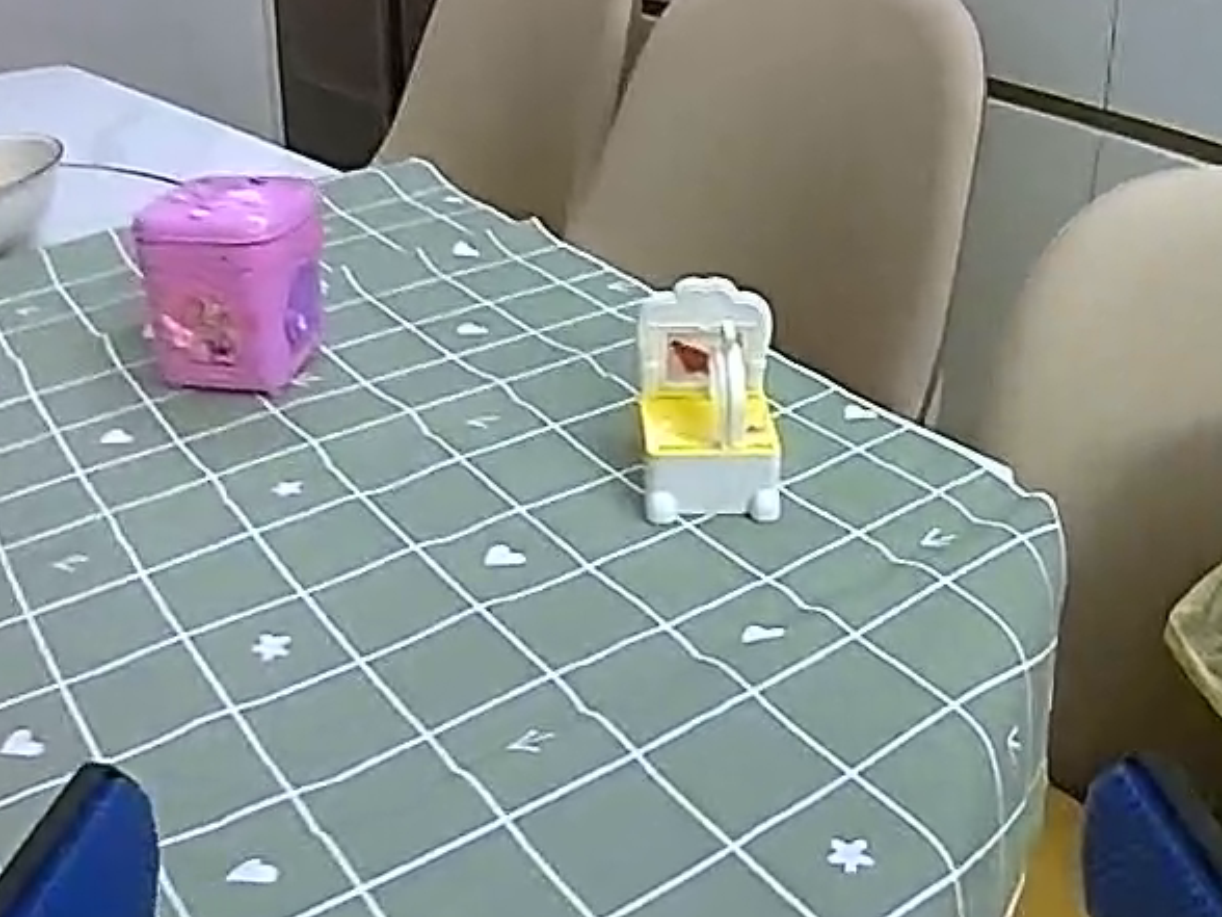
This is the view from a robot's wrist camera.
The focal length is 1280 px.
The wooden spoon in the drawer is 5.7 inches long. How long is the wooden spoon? 5.7 inches
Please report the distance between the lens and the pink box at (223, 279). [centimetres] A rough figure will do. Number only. 58
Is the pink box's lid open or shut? Shut
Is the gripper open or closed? The gripper is open.
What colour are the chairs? Beige
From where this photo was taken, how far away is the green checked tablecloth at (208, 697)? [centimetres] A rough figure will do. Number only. 42
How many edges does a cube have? 12 edges
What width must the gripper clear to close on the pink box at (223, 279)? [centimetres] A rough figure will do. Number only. 9
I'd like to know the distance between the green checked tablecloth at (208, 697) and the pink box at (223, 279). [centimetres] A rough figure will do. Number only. 23
